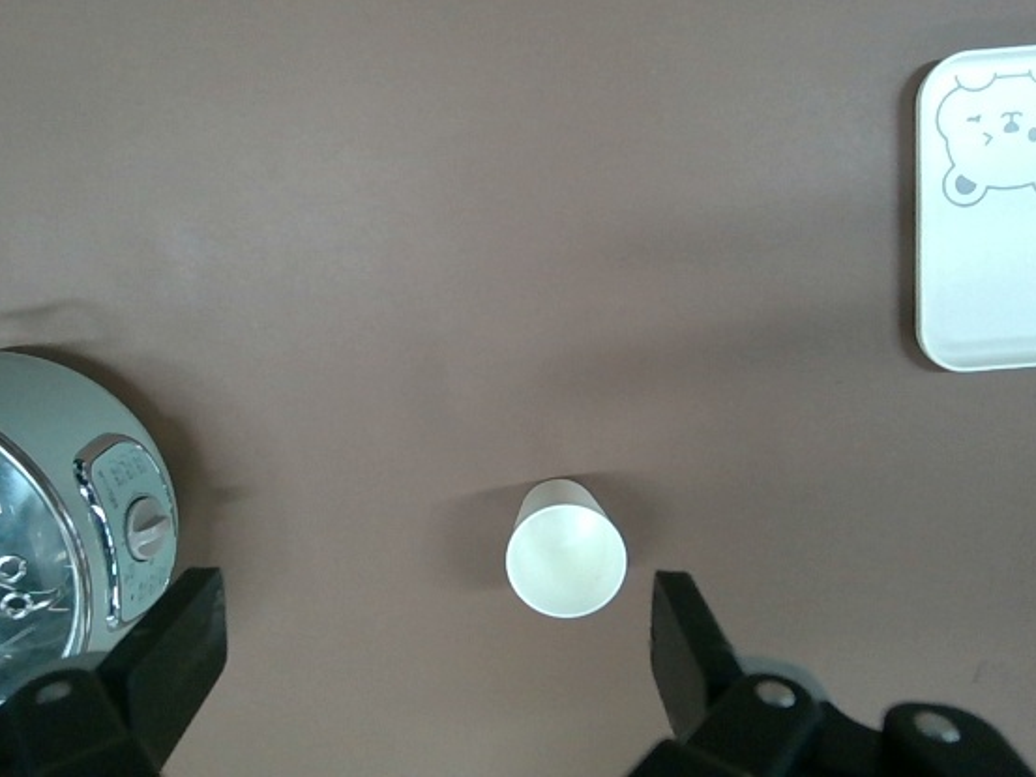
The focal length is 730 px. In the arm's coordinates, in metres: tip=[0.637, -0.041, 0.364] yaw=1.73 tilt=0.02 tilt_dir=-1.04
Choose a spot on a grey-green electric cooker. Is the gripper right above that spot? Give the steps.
Grey-green electric cooker: pixel (10, 517)
Spot straight below the gripper: (482, 371)
Gap right in the picture ≈ -0.314 m
Gap up in the picture ≈ -0.083 m
Picture right, in the arm's axes = (cos(yaw), sin(yaw)) = (cos(1.73), sin(1.73)) = (-0.159, 0.987)
Picture up, in the arm's axes = (-sin(yaw), cos(yaw)) = (-0.987, -0.159)
Move = gap right × picture right + gap up × picture up = -0.314 × (-0.159, 0.987) + (-0.083) × (-0.987, -0.159) = (0.132, -0.297) m
New position = tip + move = (0.637, -0.041) + (0.132, -0.297) = (0.769, -0.338) m
Length of the move = √(0.132² + (-0.297)²) = 0.325 m
Lined up (within 0.02 m)? 0.325 ≥ 0.02, so no
